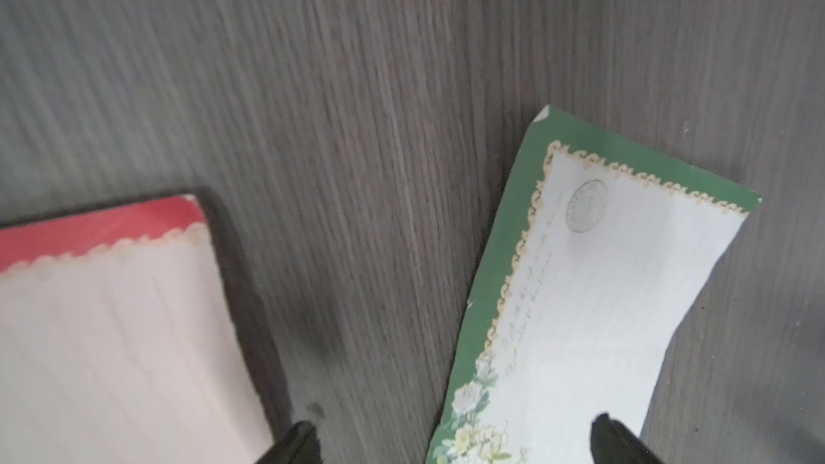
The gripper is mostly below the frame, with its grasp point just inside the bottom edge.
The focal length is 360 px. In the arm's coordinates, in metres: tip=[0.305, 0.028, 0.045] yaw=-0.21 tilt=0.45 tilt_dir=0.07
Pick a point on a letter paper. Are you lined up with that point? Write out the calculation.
Letter paper: pixel (581, 321)
Where the gripper would land: (414, 372)
Error right in the picture ≈ 0.068 m
Error up in the picture ≈ 0.003 m
Picture right, in the arm's axes = (cos(yaw), sin(yaw)) = (cos(-0.21), sin(-0.21)) = (0.978, -0.208)
Picture up, in the arm's axes = (-sin(yaw), cos(yaw)) = (0.208, 0.978)
Move = error right × picture right + error up × picture up = 0.068 × (0.978, -0.208) + 0.003 × (0.208, 0.978) = (0.067, -0.011) m
New position = tip + move = (0.305, 0.028) + (0.067, -0.011) = (0.372, 0.017) m
Length of the move = √(0.067² + (-0.011)²) = 0.068 m
Lined up (within 0.02 m)? 0.068 ≥ 0.02, so no
